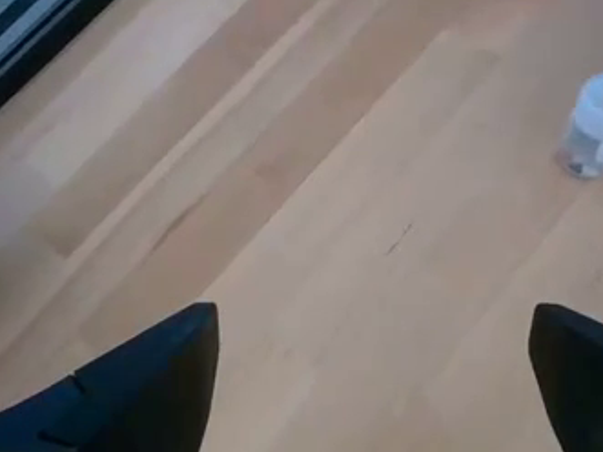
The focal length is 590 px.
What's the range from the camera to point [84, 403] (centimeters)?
7.0 centimeters

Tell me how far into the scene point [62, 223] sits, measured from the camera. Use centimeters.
42.0 centimeters

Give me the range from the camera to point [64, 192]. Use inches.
16.9 inches

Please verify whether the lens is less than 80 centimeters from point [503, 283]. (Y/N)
Y

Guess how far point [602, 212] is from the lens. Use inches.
13.4 inches

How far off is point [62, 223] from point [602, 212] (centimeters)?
35.4 centimeters

